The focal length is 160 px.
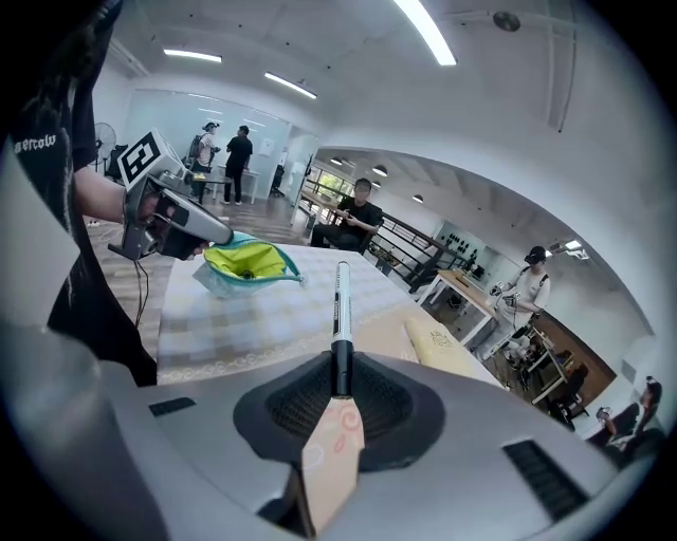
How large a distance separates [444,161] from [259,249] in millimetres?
3007

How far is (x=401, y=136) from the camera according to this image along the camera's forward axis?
2.39 meters

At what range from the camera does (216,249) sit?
17.0cm

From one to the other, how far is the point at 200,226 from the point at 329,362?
201mm

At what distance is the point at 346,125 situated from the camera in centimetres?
334.5

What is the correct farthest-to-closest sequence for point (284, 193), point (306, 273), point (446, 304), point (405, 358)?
point (284, 193) → point (446, 304) → point (306, 273) → point (405, 358)

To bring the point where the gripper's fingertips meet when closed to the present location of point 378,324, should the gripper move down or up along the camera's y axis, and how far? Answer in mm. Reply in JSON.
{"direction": "down", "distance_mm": 96}

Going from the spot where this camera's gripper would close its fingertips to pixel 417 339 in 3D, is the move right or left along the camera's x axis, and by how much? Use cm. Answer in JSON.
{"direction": "right", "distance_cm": 22.5}

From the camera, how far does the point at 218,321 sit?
25.2 centimetres

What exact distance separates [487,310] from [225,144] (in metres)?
5.82

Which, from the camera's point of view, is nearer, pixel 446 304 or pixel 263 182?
pixel 446 304

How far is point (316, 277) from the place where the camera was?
0.53 meters

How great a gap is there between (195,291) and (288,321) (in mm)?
221

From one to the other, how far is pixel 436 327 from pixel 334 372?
19.72 inches

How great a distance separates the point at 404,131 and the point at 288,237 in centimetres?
302.6

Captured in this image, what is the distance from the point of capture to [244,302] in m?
0.32

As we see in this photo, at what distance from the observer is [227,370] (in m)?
0.20

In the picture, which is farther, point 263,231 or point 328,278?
point 263,231

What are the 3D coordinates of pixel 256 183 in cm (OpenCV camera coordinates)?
(-223.0, -236.5, 353.3)

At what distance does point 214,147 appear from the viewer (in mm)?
2513

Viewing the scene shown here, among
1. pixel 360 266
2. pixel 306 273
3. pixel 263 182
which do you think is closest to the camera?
pixel 306 273

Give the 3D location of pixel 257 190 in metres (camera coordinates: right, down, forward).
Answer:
(-2.420, -2.386, 3.946)

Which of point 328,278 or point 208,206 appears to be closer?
point 328,278

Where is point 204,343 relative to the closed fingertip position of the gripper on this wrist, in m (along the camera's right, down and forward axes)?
(-0.225, 0.065, 0.100)

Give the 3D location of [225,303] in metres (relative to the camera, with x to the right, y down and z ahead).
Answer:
(-0.247, 0.063, 0.293)

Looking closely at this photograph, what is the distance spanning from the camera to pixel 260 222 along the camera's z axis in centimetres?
289.3

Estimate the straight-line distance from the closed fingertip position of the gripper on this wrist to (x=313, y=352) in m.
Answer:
0.22
